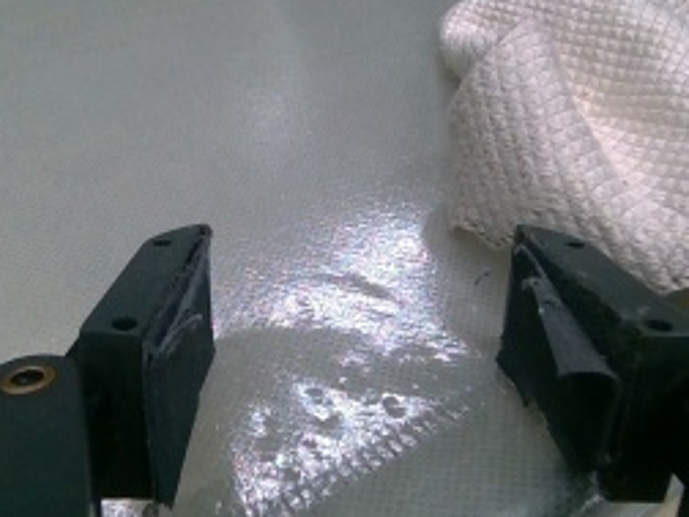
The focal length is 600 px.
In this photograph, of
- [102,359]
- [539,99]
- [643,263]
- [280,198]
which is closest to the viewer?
[102,359]

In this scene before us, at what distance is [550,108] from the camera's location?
129mm

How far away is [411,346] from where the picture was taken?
11.5cm

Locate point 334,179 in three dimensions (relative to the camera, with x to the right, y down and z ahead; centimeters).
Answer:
(-0.3, -2.2, 16.2)

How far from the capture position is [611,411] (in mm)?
73

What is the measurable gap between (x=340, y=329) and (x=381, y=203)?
1.95 inches

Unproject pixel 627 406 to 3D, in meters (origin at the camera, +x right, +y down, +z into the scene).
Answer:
(0.033, 0.017, 0.071)

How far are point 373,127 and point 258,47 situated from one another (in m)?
0.05

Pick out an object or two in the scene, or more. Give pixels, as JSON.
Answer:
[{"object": "pale pink waffle-weave cloth", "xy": [660, 149]}]

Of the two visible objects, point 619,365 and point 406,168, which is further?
point 406,168

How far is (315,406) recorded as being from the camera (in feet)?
0.33

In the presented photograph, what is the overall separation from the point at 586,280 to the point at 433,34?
0.490ft

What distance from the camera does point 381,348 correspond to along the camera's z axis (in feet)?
0.37

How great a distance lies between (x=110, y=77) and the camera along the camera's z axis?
0.587ft

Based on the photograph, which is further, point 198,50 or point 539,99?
point 198,50

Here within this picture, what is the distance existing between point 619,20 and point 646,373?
10.7 centimetres

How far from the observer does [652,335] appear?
0.07 m

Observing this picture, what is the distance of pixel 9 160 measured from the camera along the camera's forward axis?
15.2 cm
